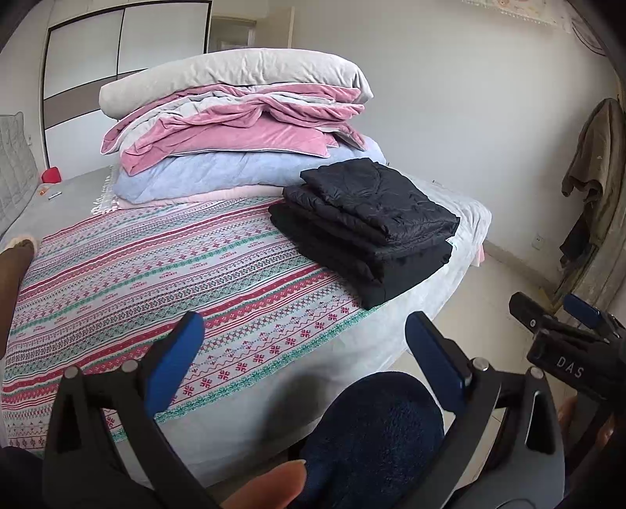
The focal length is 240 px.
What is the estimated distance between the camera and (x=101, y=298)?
343 mm

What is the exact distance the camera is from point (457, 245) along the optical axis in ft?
2.047

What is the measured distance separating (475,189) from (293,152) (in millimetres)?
1454

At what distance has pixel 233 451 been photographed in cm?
21.4

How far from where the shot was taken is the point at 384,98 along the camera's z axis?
67.08 inches

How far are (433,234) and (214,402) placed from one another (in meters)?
0.467

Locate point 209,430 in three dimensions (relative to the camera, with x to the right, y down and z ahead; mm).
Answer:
(-118, 223, 218)

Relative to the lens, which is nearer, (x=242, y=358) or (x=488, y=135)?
(x=242, y=358)

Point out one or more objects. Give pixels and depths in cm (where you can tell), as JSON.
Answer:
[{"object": "dark blue slipper", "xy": [371, 442]}, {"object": "black padded garment", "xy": [367, 223], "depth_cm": 36.1}, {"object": "patterned blanket", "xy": [156, 274], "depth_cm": 43.6}]

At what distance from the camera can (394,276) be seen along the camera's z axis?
38.1 centimetres

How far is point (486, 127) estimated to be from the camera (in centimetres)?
113.2

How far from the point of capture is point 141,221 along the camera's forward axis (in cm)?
60.8

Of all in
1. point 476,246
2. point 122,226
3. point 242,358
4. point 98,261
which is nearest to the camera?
point 242,358

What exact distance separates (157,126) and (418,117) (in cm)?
180.0

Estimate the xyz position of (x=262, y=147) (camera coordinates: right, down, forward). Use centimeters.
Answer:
(-12.3, -29.5, 64.9)

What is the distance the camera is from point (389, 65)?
59.27 inches

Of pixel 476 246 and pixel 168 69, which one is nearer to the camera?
pixel 168 69

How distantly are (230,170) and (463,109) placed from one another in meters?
1.642
